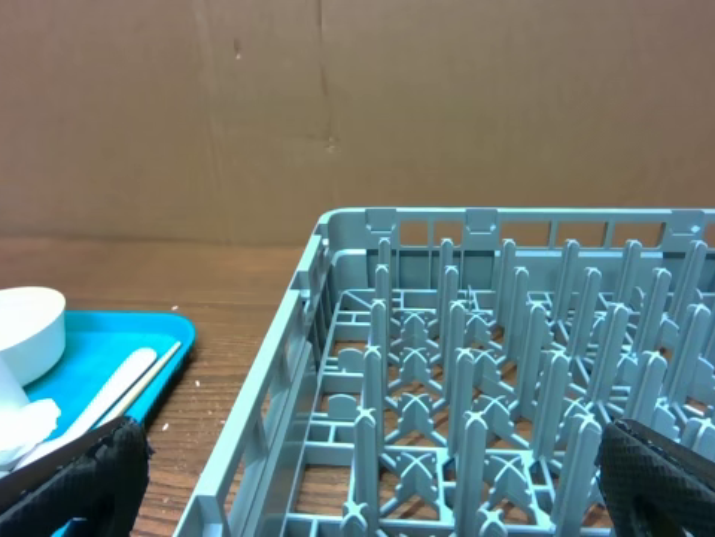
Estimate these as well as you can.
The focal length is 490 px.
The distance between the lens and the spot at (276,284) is 554mm.
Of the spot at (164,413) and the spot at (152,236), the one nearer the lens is the spot at (164,413).
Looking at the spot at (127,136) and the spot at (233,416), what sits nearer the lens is the spot at (233,416).
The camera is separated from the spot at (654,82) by 498mm.
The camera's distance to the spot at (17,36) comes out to 590mm.
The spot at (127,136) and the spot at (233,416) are 537mm apart.
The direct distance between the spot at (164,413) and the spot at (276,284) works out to 213mm.
